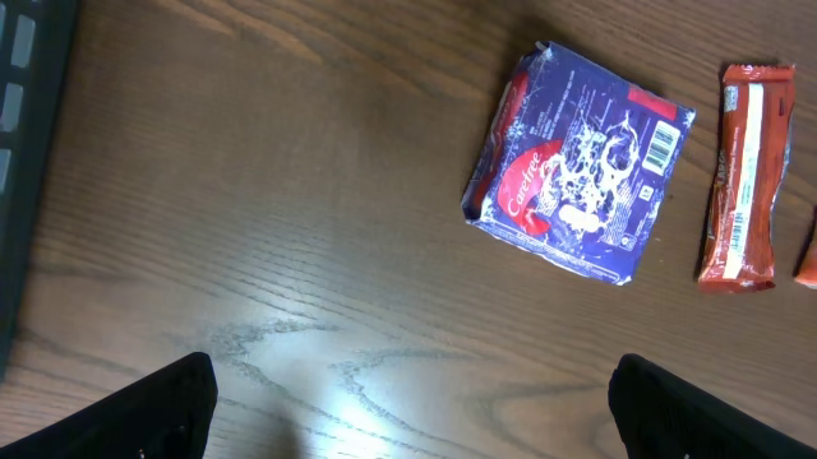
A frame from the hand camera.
Give the up/down error between the gripper's forward axis and the orange sachet at (758,87), measured in the wrist camera view. In centimetres, please.
=> You need 3.2 centimeters up.
Do I correct left or right to get aligned with the purple packet at (566,190)?
=> Right for the purple packet at (566,190).
How far to the left or right of where the gripper is pointing is the orange sachet at (758,87)? In centimetres, please.
=> For the orange sachet at (758,87): 26.9 centimeters right.
